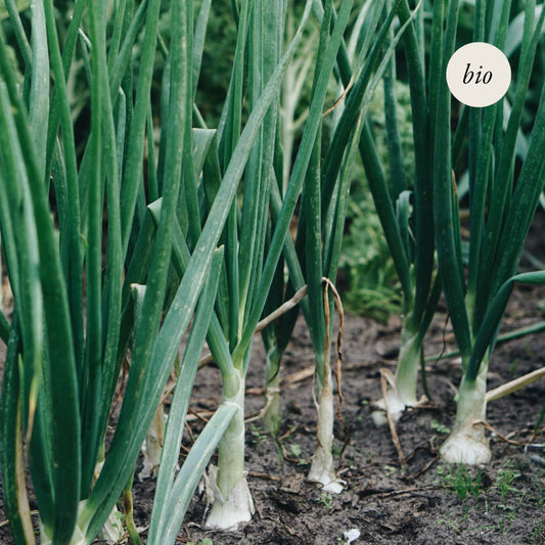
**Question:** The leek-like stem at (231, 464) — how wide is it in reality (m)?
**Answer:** 0.020 meters.

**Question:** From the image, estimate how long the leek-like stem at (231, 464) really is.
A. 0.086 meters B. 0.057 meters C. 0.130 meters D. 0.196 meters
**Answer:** C

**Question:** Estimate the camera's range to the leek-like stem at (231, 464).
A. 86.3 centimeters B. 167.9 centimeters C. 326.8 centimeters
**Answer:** A

